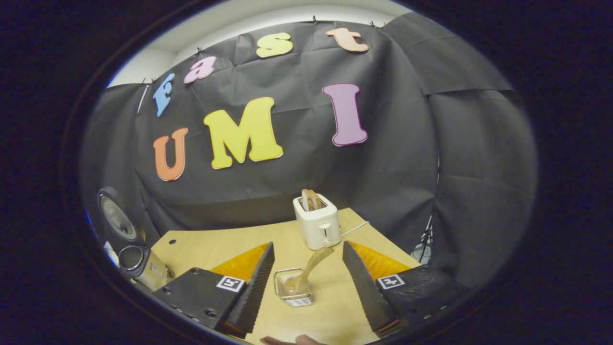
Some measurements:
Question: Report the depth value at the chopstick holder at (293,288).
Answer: 26.5 cm

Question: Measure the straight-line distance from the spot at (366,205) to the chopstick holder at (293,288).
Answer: 59.0 cm

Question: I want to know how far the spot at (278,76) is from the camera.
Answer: 54.9 cm

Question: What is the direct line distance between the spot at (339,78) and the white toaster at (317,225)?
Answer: 69.3 cm

